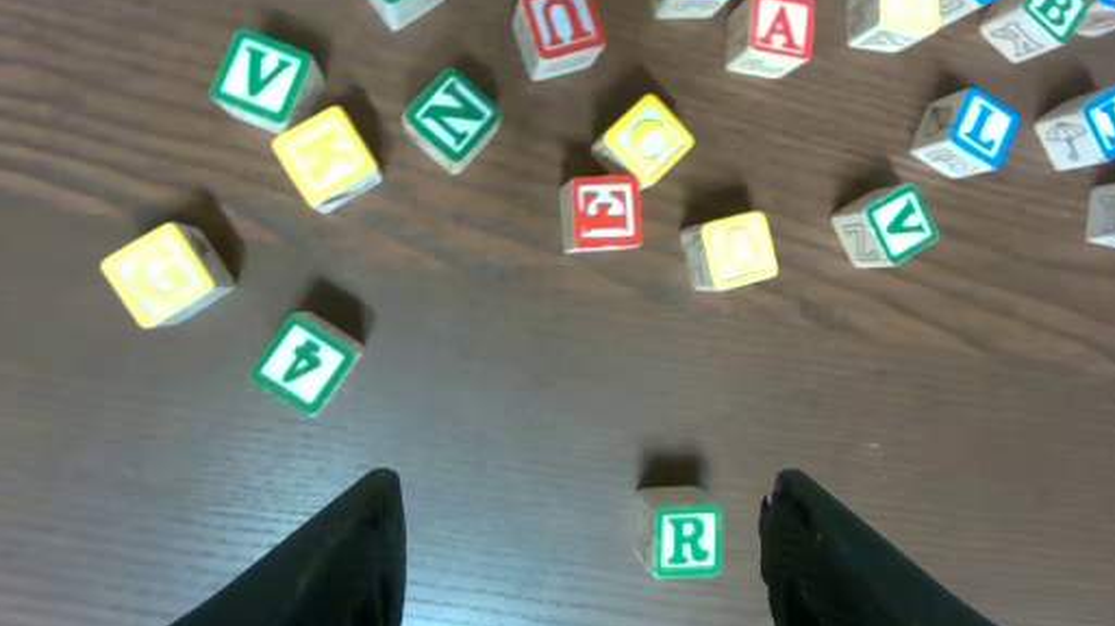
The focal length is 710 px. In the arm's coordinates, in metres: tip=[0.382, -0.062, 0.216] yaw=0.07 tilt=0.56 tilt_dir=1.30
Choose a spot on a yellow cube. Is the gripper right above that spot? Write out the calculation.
Yellow cube: at (648, 140)
Where the gripper would land: (470, 370)
Offset right in the picture ≈ 0.070 m
Offset up in the picture ≈ 0.099 m
Picture right, in the arm's axes = (cos(yaw), sin(yaw)) = (cos(0.07), sin(0.07)) = (0.998, 0.070)
Picture up, in the arm's axes = (-sin(yaw), cos(yaw)) = (-0.070, 0.998)
Move = offset right · picture right + offset up · picture up = 0.070 · (0.998, 0.070) + 0.099 · (-0.070, 0.998) = (0.063, 0.104) m
Target = tip + move = (0.382, -0.062) + (0.063, 0.104) = (0.445, 0.042) m
Length of the move = √(0.063² + 0.104²) = 0.122 m
Lined up (within 0.02 m)? 0.122 ≥ 0.02, so no
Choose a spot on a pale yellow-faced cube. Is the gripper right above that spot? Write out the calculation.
Pale yellow-faced cube: at (731, 253)
Where the gripper would land: (470, 370)
Offset right in the picture ≈ 0.109 m
Offset up in the picture ≈ 0.053 m
Picture right, in the arm's axes = (cos(yaw), sin(yaw)) = (cos(0.07), sin(0.07)) = (0.998, 0.070)
Picture up, in the arm's axes = (-sin(yaw), cos(yaw)) = (-0.070, 0.998)
Move = offset right · picture right + offset up · picture up = 0.109 · (0.998, 0.070) + 0.053 · (-0.070, 0.998) = (0.105, 0.061) m
Target = tip + move = (0.382, -0.062) + (0.105, 0.061) = (0.487, -0.001) m
Length of the move = √(0.105² + 0.061²) = 0.121 m
Lined up (within 0.02 m)? 0.121 ≥ 0.02, so no
